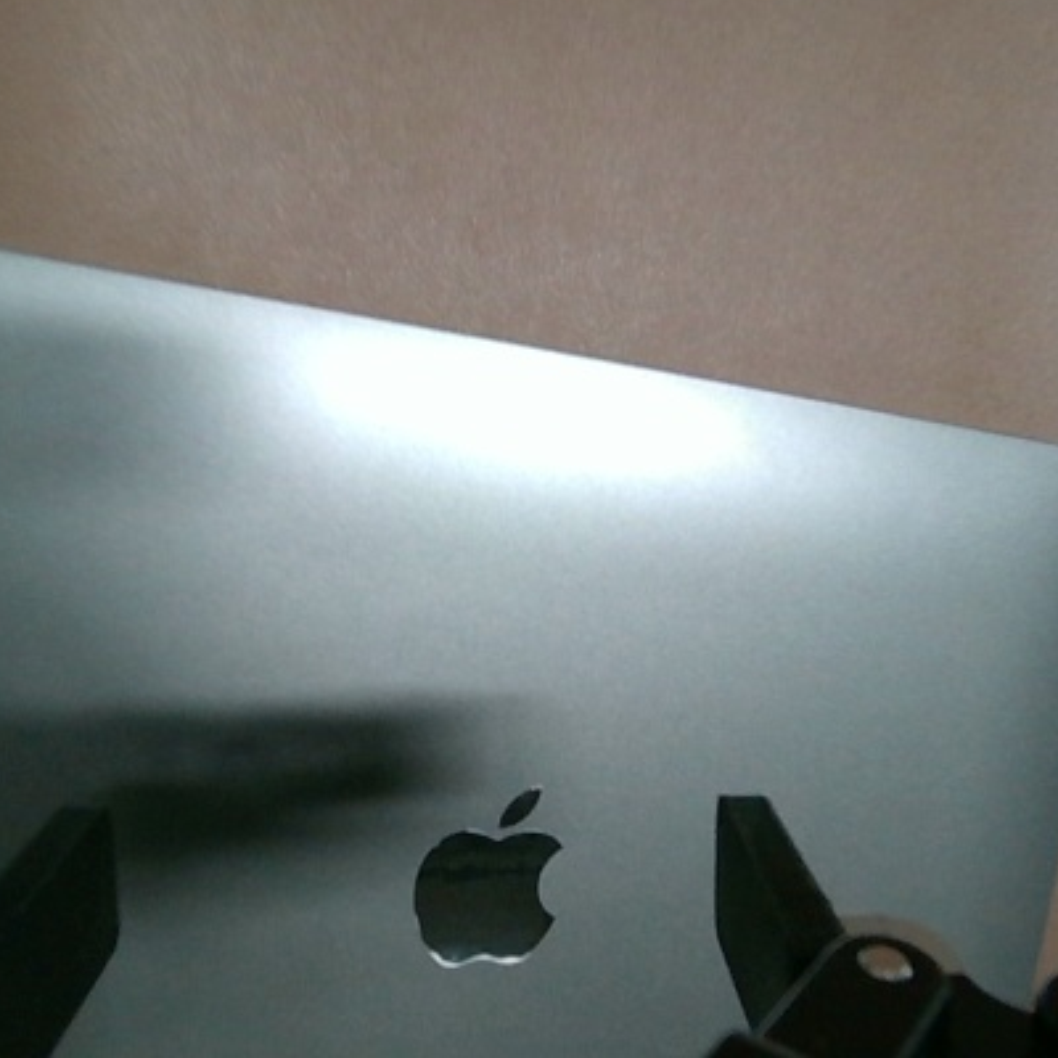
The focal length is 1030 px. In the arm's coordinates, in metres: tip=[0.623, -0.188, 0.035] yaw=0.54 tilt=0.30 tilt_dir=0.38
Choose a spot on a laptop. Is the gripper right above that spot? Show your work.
Laptop: at (9, 535)
Where the gripper would land: (381, 741)
Error right in the image: about -0.062 m
Error up in the image: about 0.045 m
Image right, in the arm's axes = (cos(yaw), sin(yaw)) = (cos(0.54), sin(0.54)) = (0.858, 0.514)
Image up, in the arm's axes = (-sin(yaw), cos(yaw)) = (-0.514, 0.858)
Move = error right * image right + error up * image up = -0.062 * (0.858, 0.514) + 0.045 * (-0.514, 0.858) = (-0.076, 0.007) m
New position = tip + move = (0.623, -0.188) + (-0.076, 0.007) = (0.547, -0.181) m
Length of the move = sqrt((-0.076)^2 + 0.007^2) = 0.076 m
Lined up (within 0.02 m)? 0.076 >= 0.02, so no
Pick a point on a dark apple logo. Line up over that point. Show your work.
Dark apple logo: at (480, 884)
Where the gripper would land: (381, 741)
Error right in the image: about 0.019 m
Error up in the image: about -0.032 m
Image right, in the arm's axes = (cos(yaw), sin(yaw)) = (cos(0.54), sin(0.54)) = (0.858, 0.514)
Image up, in the arm's axes = (-sin(yaw), cos(yaw)) = (-0.514, 0.858)
Move = error right * image right + error up * image up = 0.019 * (0.858, 0.514) + (-0.032) * (-0.514, 0.858) = (0.033, -0.018) m
New position = tip + move = (0.623, -0.188) + (0.033, -0.018) = (0.656, -0.206) m
Length of the move = sqrt(0.033^2 + (-0.018)^2) = 0.038 m
Lined up before moving (within 0.02 m)? 0.038 >= 0.02, so no
